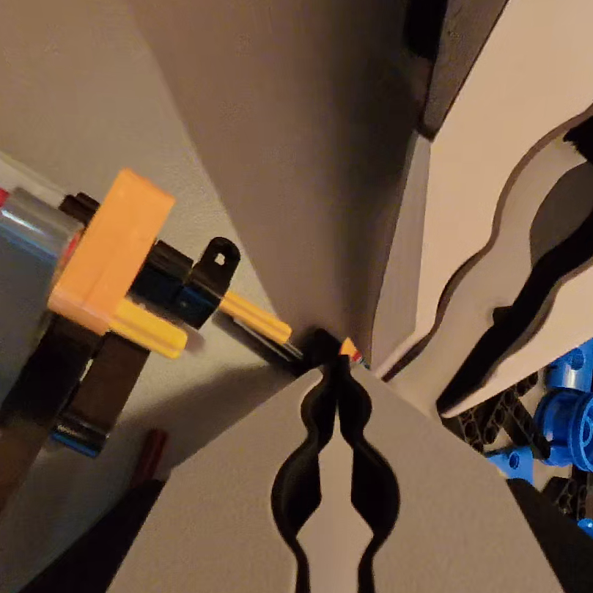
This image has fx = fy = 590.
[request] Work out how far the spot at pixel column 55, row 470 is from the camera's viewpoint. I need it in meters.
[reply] Roughly 0.121 meters
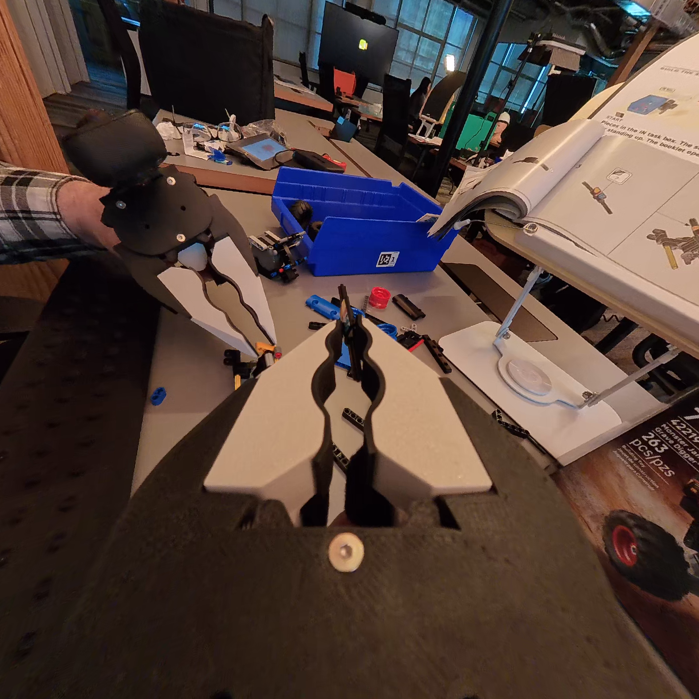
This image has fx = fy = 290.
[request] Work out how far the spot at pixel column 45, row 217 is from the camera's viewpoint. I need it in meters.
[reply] Roughly 0.257 meters
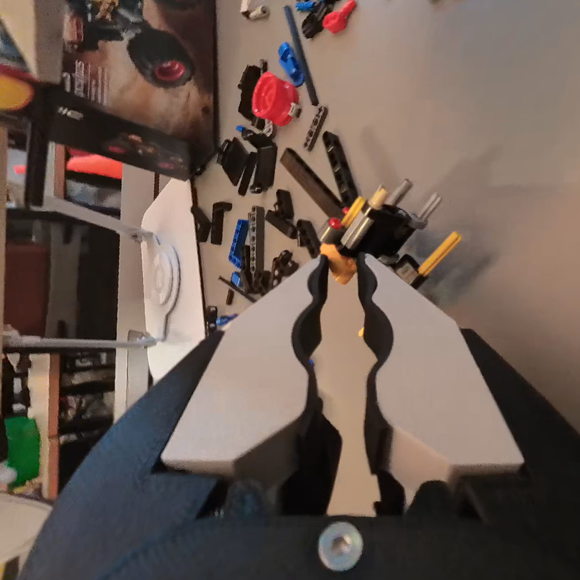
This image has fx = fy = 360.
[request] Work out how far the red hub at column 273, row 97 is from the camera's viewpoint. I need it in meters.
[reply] Roughly 0.260 meters
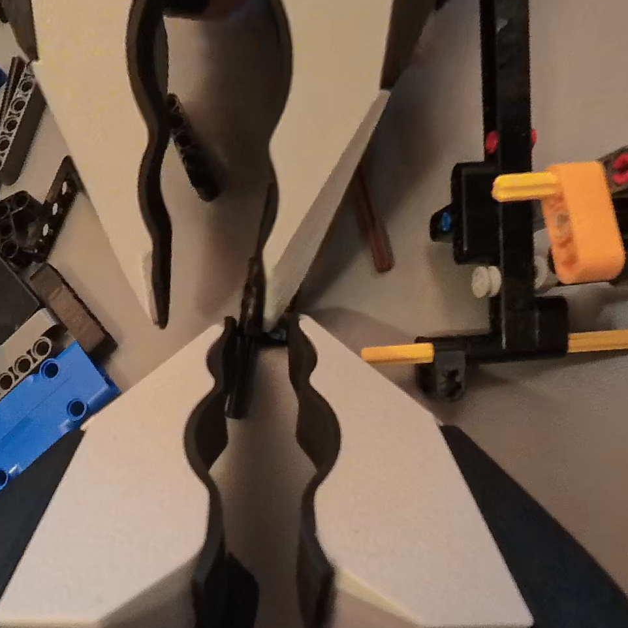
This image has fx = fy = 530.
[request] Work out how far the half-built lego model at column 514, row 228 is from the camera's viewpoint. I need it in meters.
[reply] Roughly 0.129 meters
